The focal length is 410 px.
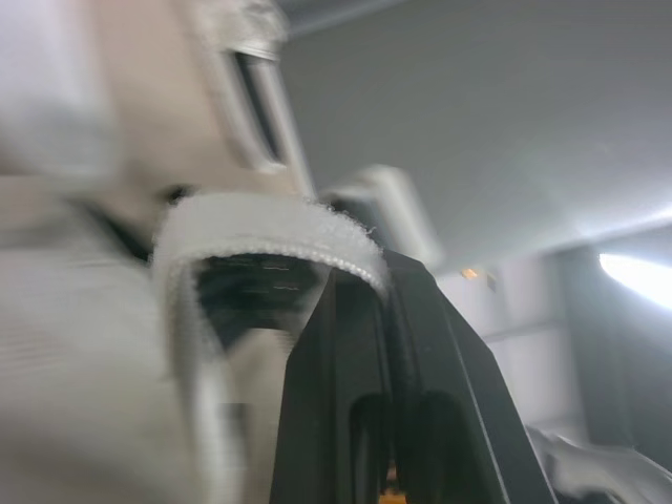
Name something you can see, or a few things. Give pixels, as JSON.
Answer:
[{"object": "fuzzy-edged white strap", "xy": [267, 223]}]

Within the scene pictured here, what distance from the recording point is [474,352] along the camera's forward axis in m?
0.064

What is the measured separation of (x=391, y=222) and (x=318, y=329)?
0.117 m

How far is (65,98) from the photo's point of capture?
18.0cm

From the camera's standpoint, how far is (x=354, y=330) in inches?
2.48

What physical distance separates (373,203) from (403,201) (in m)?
0.014

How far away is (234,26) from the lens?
1.200 ft

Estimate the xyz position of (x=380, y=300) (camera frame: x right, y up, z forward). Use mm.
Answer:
(7, -9, 70)

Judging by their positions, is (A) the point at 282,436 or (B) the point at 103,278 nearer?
(A) the point at 282,436

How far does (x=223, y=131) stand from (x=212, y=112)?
19mm

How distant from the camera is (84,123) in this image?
0.188 meters

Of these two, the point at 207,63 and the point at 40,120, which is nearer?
the point at 40,120

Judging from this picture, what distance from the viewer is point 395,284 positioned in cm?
7.1

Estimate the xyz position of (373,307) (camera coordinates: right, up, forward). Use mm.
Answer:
(6, -9, 67)

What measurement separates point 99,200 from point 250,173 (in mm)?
231

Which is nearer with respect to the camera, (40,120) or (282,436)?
(282,436)

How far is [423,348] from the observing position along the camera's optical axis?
6.1 cm

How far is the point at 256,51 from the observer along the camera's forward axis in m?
0.388
